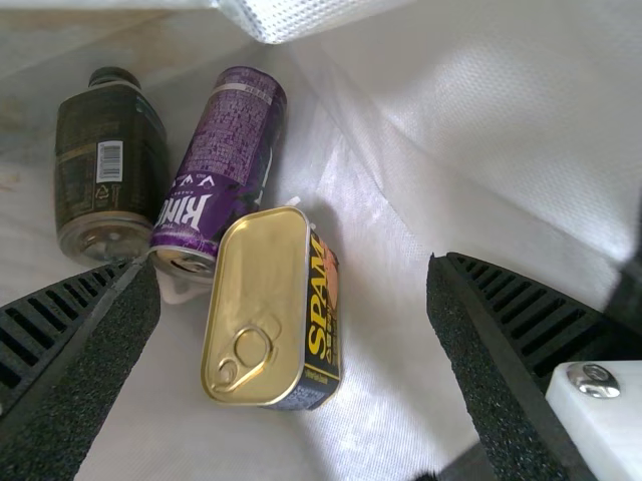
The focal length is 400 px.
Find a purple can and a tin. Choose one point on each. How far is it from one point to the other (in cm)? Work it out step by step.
Purple can: at (217, 187), depth ≈ 23.6 cm
Tin: at (271, 348), depth ≈ 18.6 cm
Gap in the image plane ≈ 9.1 cm
Depth gap = 23.6 - 18.6 = 5.0 cm
Straight-line distance = √(gap in the image plane² + depth gap²) = √(9.1² + 5.0²) = 10.4 cm
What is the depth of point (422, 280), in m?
0.239
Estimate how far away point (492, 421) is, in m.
0.075
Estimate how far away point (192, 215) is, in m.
0.229
